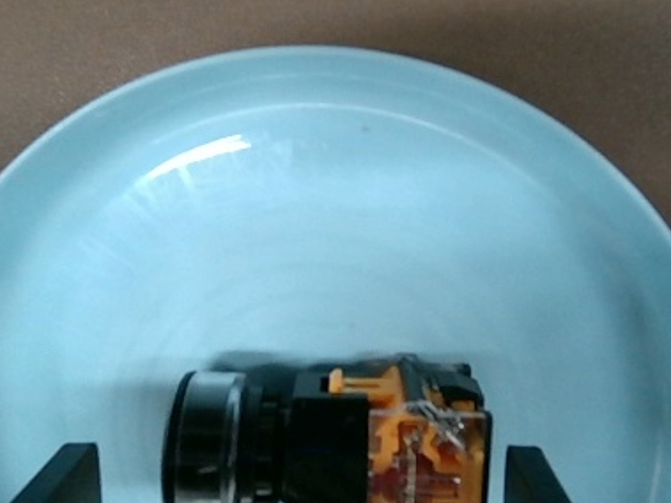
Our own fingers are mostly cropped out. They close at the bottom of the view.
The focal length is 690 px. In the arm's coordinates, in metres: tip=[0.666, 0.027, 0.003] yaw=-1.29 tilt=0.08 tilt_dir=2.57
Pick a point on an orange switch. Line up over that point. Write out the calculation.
Orange switch: at (337, 464)
Where the gripper would land: (302, 483)
Gap right in the image ≈ 0.010 m
Gap up in the image ≈ 0.018 m
Image right, in the arm's axes = (cos(yaw), sin(yaw)) = (cos(-1.29), sin(-1.29)) = (0.277, -0.961)
Image up, in the arm's axes = (-sin(yaw), cos(yaw)) = (0.961, 0.277)
Move = gap right · image right + gap up · image up = 0.010 · (0.277, -0.961) + 0.018 · (0.961, 0.277) = (0.020, -0.005) m
Target = tip + move = (0.666, 0.027) + (0.020, -0.005) = (0.686, 0.022) m
Distance to move = √(0.020² + (-0.005)²) = 0.021 m
Lined up already (within 0.02 m)? 0.021 ≥ 0.02, so no
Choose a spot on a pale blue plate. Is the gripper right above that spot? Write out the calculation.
Pale blue plate: at (20, 305)
Where the gripper would land: (302, 483)
Gap right in the image ≈ -0.063 m
Gap up in the image ≈ 0.046 m
Image right, in the arm's axes = (cos(yaw), sin(yaw)) = (cos(-1.29), sin(-1.29)) = (0.277, -0.961)
Image up, in the arm's axes = (-sin(yaw), cos(yaw)) = (0.961, 0.277)
Move = gap right · image right + gap up · image up = -0.063 · (0.277, -0.961) + 0.046 · (0.961, 0.277) = (0.027, 0.073) m
Target = tip + move = (0.666, 0.027) + (0.027, 0.073) = (0.693, 0.100) m
Distance to move = √(0.027² + 0.073²) = 0.078 m
Lined up (within 0.02 m)? 0.078 ≥ 0.02, so no
